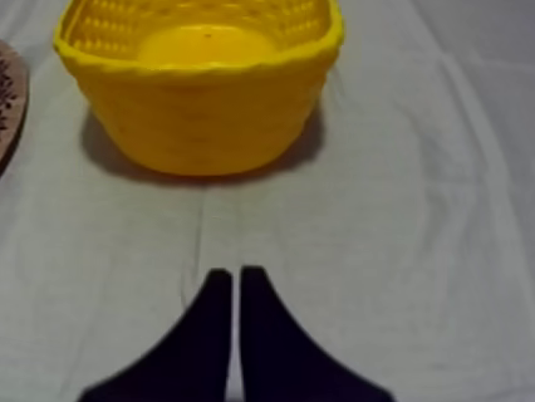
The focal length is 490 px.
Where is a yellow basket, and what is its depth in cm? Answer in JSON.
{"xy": [199, 37], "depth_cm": 44.8}
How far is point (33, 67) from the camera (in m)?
0.414
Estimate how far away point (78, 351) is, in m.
0.246
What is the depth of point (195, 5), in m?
0.444
